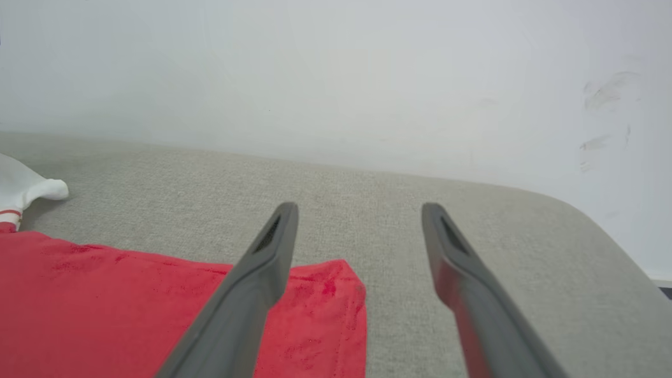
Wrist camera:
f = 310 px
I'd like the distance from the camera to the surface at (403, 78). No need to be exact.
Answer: About 50 cm.
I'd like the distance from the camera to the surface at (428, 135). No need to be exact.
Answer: About 54 cm.
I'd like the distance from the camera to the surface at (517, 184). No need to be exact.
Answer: About 57 cm.
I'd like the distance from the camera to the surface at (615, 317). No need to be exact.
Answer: About 23 cm.
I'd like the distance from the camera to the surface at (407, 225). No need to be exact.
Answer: About 30 cm.
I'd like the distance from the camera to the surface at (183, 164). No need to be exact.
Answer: About 37 cm.
